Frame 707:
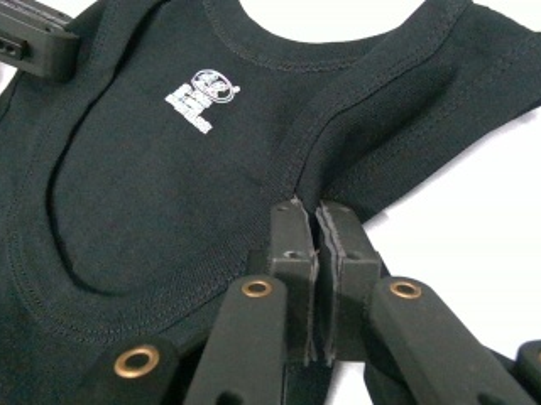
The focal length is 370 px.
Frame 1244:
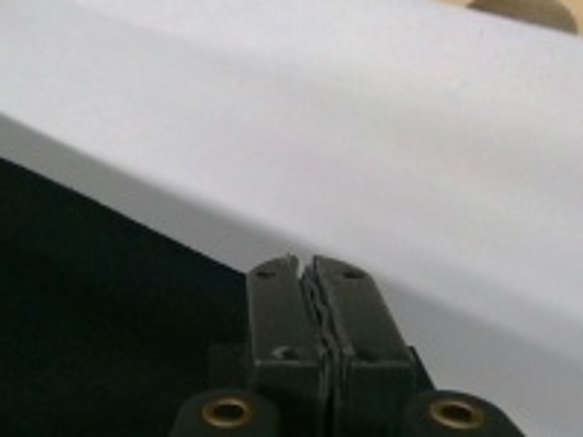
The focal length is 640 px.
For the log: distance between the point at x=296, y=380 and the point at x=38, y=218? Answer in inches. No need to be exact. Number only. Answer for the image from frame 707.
4
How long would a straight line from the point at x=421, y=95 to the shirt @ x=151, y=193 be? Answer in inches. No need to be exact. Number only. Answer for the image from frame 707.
3
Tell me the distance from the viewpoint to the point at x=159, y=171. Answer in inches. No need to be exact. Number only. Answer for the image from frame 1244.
10
